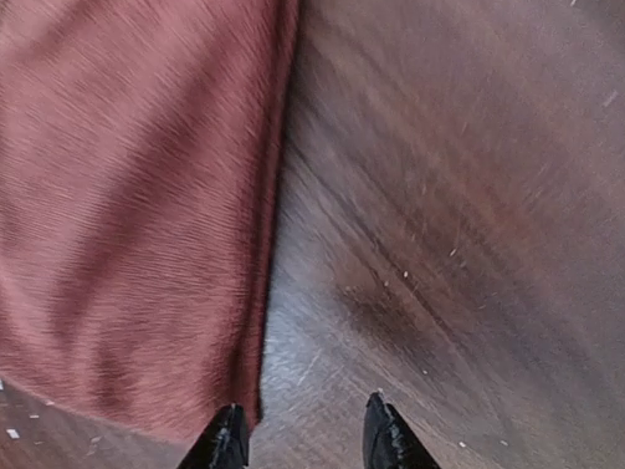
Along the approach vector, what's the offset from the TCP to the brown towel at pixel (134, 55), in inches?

about 4 inches

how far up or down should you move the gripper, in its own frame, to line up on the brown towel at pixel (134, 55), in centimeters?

up by 8 centimeters

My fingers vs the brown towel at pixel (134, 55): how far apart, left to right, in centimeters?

left by 6 centimeters

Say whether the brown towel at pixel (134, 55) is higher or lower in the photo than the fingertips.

higher

